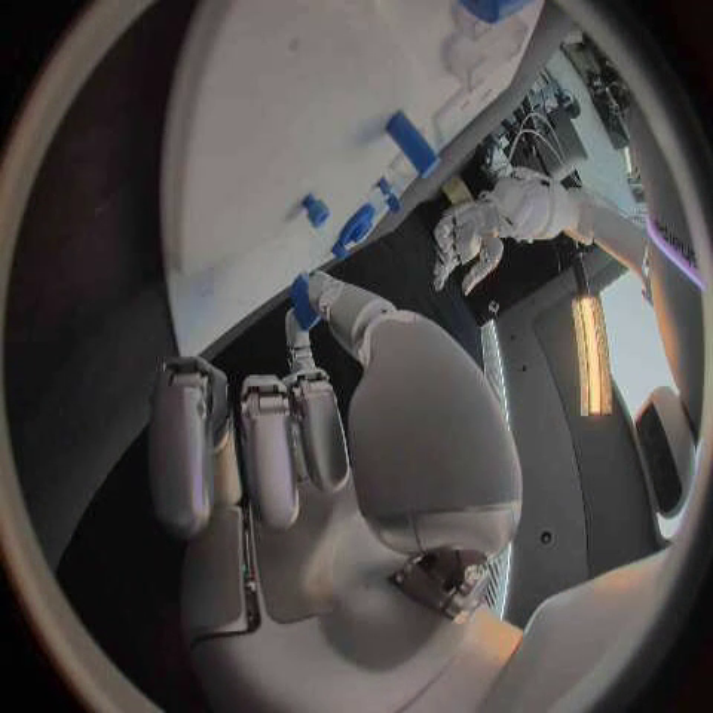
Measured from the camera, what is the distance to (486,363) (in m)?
2.031

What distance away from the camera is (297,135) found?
62 millimetres

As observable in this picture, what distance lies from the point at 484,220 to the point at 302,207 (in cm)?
30.3

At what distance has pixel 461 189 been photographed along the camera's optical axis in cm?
139.1

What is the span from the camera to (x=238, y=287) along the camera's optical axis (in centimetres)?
14.1

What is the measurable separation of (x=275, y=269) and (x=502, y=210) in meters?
0.341

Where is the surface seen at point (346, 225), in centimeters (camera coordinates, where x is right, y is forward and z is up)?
(-0.5, 23.3, 13.3)

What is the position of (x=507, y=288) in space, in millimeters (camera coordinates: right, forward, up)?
(2092, 2149, 723)

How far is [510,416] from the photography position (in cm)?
140.9

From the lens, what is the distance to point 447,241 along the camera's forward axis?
27.9 cm

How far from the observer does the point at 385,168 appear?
0.558 feet

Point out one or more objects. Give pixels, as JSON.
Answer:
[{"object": "small blue peg", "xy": [302, 302]}]

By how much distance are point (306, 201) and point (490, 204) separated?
315 millimetres

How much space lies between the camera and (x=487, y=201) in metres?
0.250
